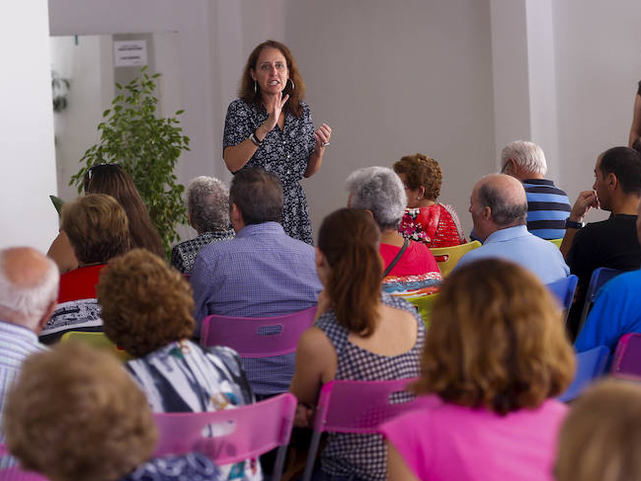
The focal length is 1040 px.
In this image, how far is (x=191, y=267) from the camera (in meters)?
4.15

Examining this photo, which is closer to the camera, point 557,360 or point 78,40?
point 557,360

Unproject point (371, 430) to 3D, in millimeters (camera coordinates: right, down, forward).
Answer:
(128, 474, 2615)

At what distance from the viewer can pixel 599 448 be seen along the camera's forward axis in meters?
1.03

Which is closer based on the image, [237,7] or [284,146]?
[284,146]

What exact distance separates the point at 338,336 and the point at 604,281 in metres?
1.58

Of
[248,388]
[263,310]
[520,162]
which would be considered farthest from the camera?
[520,162]

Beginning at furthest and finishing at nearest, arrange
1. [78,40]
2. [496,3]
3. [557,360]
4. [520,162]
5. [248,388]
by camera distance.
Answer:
1. [78,40]
2. [496,3]
3. [520,162]
4. [248,388]
5. [557,360]

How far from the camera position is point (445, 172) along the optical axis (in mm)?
9042

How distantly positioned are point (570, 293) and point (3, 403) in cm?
209

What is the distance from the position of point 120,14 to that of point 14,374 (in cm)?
782

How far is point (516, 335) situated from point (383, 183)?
215 cm

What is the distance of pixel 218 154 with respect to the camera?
9.90m

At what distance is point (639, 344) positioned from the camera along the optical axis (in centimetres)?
282

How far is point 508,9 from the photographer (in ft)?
26.5

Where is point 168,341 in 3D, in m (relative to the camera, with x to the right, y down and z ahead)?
(-0.34, 0.23, 2.34)

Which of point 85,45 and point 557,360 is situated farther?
point 85,45

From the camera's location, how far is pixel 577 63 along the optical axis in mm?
8229

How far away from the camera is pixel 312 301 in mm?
3501

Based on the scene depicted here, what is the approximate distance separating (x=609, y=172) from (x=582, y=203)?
1.78ft

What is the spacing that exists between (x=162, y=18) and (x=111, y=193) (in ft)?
18.7

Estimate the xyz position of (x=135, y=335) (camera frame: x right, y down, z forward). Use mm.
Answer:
(-412, 212, 2319)

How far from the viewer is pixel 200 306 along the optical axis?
3473 mm
